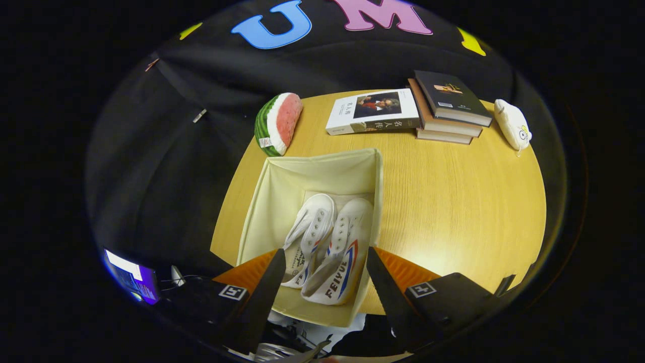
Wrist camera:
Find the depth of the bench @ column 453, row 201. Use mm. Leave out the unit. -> 288
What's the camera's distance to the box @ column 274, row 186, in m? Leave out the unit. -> 0.312
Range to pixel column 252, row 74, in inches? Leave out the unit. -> 21.3
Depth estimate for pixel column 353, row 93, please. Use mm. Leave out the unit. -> 544
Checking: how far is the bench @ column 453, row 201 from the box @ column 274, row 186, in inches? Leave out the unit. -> 15.2
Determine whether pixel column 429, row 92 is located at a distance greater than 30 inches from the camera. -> No.
